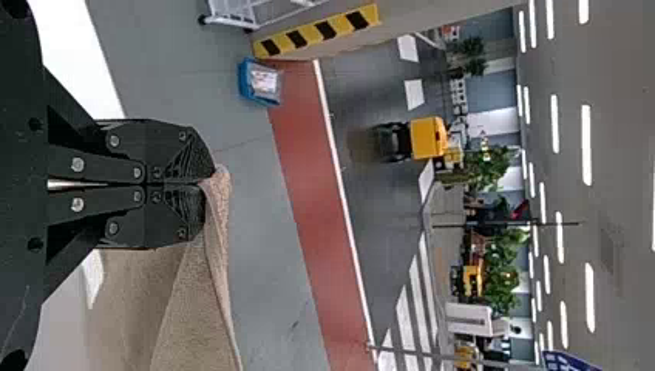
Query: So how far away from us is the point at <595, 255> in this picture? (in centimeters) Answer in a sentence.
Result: The range from the camera to the point at <595, 255> is 516.8 centimeters.
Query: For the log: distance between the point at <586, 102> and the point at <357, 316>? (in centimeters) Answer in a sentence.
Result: Between the point at <586, 102> and the point at <357, 316>, the distance is 478.9 centimeters.
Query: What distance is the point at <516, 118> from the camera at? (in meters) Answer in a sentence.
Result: The distance between the lens and the point at <516, 118> is 12.496 meters.
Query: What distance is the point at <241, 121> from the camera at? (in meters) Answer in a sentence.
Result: The point at <241, 121> appears at a camera distance of 1.934 meters.
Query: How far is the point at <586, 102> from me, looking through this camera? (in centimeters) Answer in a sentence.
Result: The point at <586, 102> lies at roughly 503.9 centimeters from the camera.
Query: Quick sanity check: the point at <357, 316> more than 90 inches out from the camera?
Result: Yes
